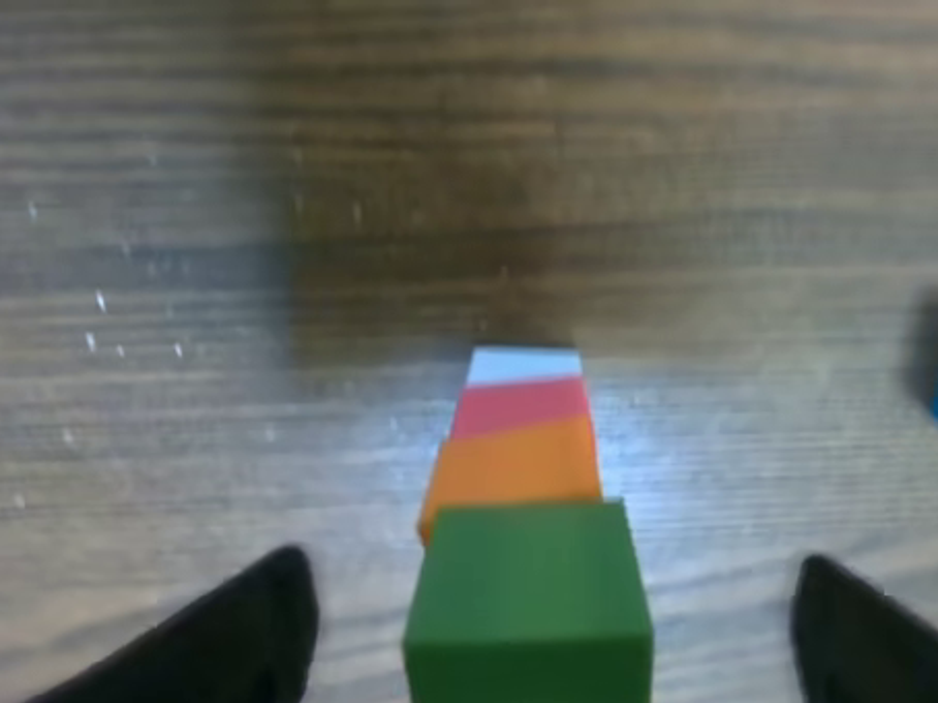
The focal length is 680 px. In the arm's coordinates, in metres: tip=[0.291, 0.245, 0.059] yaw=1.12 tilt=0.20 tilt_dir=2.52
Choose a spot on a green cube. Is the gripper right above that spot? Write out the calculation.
Green cube: pixel (527, 644)
Where the gripper would land: (546, 409)
Gap right in the image ≈ -0.004 m
Gap up in the image ≈ 0.015 m (measured parallel to the ground, though from here the point appears below the landing spot)
Image right, in the arm's axes = (cos(yaw), sin(yaw)) = (cos(1.12), sin(1.12)) = (0.436, 0.900)
Image up, in the arm's axes = (-sin(yaw), cos(yaw)) = (-0.900, 0.436)
Move = gap right × image right + gap up × image up = -0.004 × (0.436, 0.900) + 0.015 × (-0.900, 0.436) = (-0.015, 0.003) m
Target = tip + move = (0.291, 0.245) + (-0.015, 0.003) = (0.276, 0.248) m
Length of the move = √((-0.015)² + 0.003²) = 0.015 m
Lined up (within 0.02 m)? 0.015 < 0.02, so yes
